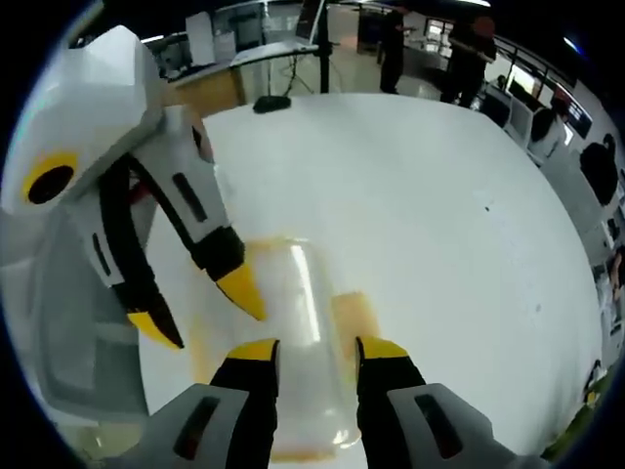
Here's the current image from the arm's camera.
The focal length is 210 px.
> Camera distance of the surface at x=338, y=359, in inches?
~7 inches
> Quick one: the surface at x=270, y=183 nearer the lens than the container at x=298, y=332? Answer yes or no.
no
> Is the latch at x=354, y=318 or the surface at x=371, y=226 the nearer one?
the latch at x=354, y=318
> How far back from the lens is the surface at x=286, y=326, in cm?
~20 centimeters
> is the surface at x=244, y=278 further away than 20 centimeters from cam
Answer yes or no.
no
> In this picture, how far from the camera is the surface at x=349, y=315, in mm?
~209 millimeters
